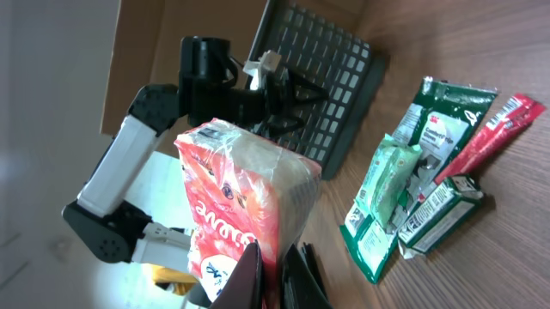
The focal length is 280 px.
Report the point-to-point distance between pixel (27, 258) and pixel (487, 287). (in metres)
roughly 4.366 m
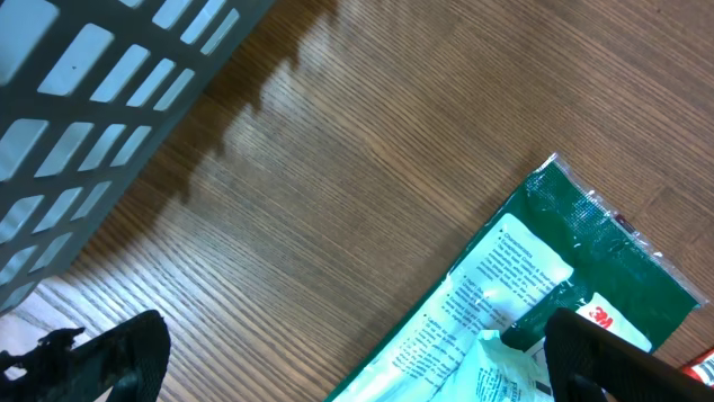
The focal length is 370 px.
Report the point-to-point distance between pixel (192, 284) and pixel (619, 283). (in metres)
roughly 0.274 m
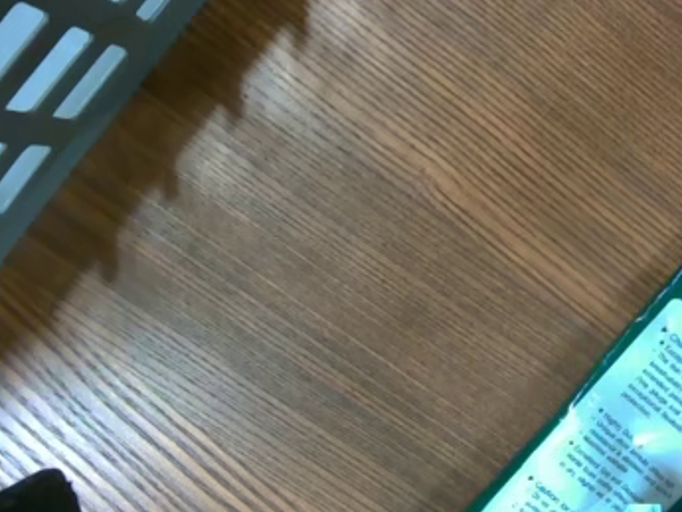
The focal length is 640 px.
Report the point-to-point distance between pixel (244, 14) and pixel (667, 62). (in metres)
roughly 0.152 m
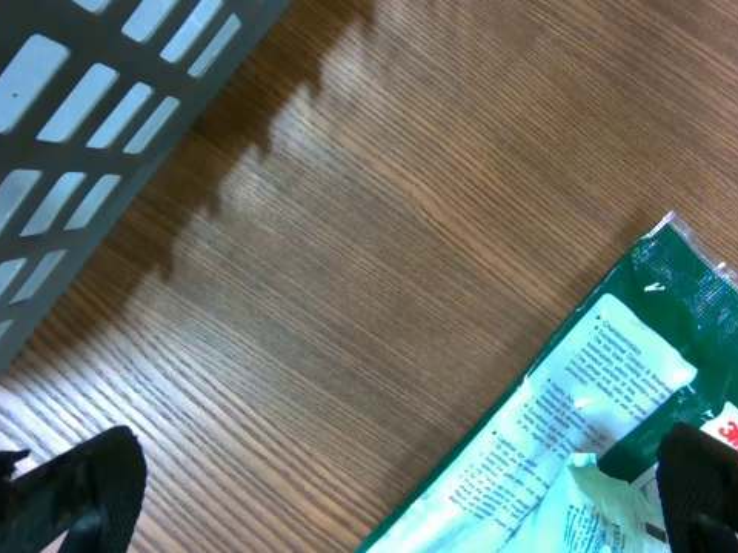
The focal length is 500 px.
Report the point-to-point distance between pixel (160, 334) and pixel (245, 433). (in metres)
roughly 0.064 m
